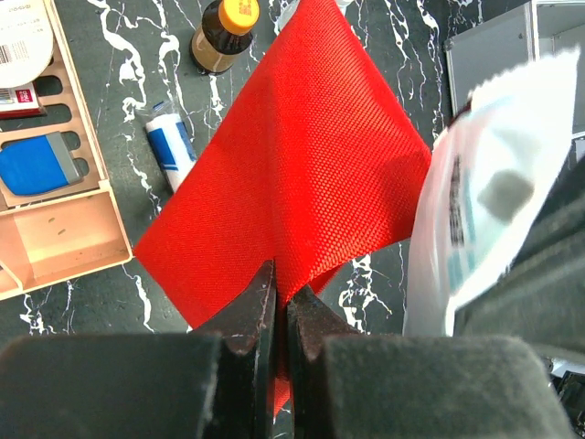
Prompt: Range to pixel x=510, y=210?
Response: 3.1 in

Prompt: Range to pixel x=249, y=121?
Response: 6.3 in

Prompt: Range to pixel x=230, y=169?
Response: 6.5 in

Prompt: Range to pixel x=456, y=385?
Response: 1.2 in

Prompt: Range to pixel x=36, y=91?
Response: 11.6 in

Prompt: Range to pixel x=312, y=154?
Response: 5.1 in

